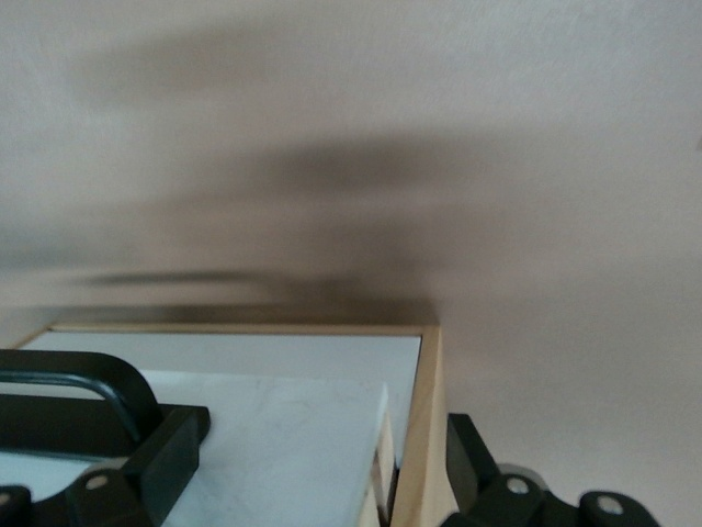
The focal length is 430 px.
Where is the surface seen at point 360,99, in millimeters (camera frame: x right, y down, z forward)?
(4, -93, 239)

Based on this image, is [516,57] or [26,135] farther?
[26,135]

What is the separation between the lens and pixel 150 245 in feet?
1.03

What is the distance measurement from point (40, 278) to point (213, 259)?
0.17 metres

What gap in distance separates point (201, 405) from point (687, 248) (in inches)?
10.42

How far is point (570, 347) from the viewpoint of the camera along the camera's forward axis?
27.0 cm

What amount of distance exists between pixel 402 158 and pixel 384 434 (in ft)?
0.49

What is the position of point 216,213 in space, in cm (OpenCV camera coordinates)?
(-9.4, -3.5, 29.0)

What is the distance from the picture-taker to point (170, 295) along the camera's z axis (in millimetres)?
329

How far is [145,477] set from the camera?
0.11 metres

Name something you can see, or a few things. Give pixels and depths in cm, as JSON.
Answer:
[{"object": "white panel", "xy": [274, 428], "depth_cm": 17.2}]

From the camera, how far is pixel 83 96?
276 millimetres

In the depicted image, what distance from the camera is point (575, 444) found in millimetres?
299

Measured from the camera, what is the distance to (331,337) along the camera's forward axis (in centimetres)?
29.1

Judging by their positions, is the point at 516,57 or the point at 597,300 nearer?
the point at 516,57

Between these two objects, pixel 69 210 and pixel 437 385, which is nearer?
pixel 437 385

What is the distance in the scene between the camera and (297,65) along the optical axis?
0.24m

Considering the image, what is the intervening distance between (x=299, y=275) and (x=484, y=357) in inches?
5.42
